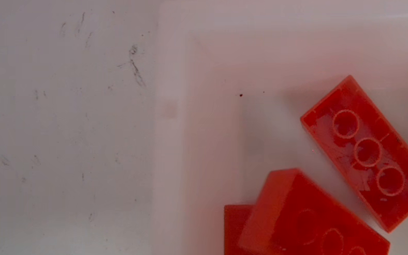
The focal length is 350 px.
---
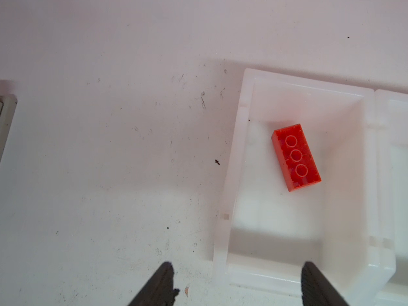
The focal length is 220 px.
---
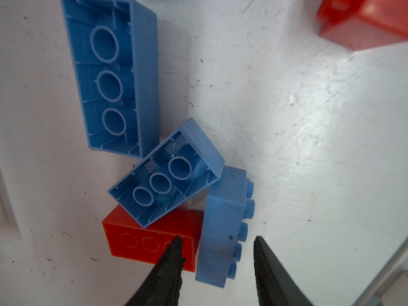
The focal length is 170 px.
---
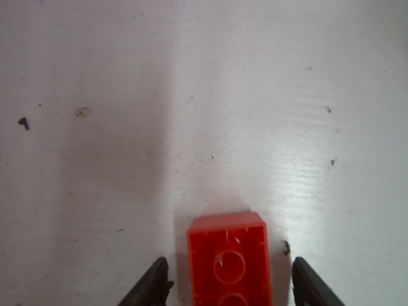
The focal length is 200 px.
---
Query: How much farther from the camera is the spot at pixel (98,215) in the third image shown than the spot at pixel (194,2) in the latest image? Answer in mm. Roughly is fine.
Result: 50
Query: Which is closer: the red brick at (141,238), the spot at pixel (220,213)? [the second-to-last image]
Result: spot at pixel (220,213)
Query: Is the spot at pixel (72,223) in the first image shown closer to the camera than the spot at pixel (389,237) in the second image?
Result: No.
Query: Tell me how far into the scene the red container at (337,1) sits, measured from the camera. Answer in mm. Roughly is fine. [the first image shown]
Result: 110
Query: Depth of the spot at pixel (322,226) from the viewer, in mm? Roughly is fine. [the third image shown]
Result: 109
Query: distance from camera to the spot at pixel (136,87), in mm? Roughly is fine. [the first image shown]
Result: 217
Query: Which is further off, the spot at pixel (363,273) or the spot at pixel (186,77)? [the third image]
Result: spot at pixel (363,273)
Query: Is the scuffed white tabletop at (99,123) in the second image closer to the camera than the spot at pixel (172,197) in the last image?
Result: No.
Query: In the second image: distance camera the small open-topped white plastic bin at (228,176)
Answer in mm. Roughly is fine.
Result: 174
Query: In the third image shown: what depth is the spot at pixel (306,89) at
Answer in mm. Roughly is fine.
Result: 82
